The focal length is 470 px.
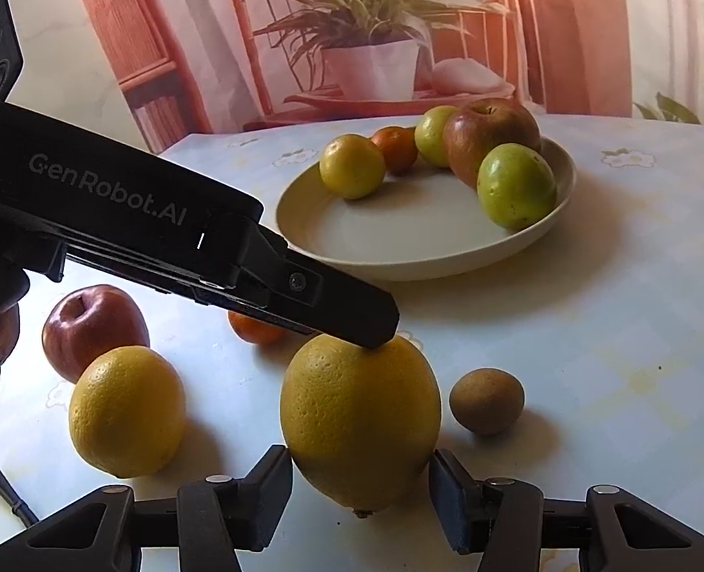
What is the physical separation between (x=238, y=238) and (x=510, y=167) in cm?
19.4

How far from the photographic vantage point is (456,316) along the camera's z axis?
0.235 m

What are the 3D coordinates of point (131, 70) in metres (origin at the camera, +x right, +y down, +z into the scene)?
(-0.401, -0.406, 0.758)

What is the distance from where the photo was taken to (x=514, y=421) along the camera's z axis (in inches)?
6.59

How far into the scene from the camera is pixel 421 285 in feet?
0.855

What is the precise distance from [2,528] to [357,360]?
23.9 cm

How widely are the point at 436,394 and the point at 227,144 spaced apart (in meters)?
0.532

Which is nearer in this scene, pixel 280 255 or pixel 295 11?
pixel 280 255

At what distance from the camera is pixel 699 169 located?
292 millimetres

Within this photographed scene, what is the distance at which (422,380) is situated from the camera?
0.133 metres

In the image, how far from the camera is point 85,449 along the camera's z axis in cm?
17.6

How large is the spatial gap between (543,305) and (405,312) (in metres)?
0.071

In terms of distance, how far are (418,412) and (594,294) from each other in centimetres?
14.2

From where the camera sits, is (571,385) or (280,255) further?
(571,385)

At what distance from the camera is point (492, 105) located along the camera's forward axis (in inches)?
11.46

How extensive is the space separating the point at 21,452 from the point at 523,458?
287 mm

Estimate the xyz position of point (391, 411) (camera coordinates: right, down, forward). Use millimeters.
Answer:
(11, 33, 125)

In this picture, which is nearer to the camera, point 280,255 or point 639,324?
point 280,255

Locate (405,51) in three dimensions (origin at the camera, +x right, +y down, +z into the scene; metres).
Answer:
(0.066, -0.300, 0.561)

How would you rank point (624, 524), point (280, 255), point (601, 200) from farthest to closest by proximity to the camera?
point (601, 200), point (280, 255), point (624, 524)

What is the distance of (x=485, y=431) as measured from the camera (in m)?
0.168

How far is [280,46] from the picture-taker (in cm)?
63.6

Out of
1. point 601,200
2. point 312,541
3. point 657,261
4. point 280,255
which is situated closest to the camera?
point 280,255
